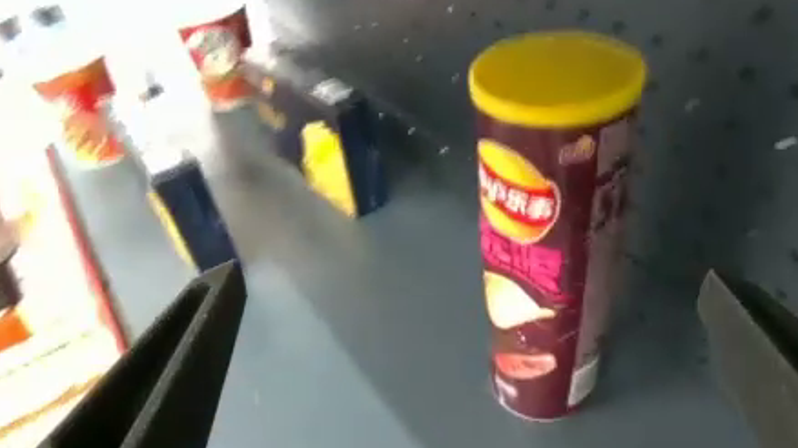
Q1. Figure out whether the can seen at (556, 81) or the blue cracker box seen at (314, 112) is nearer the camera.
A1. the can

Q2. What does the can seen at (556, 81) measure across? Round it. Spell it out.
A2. seven centimetres

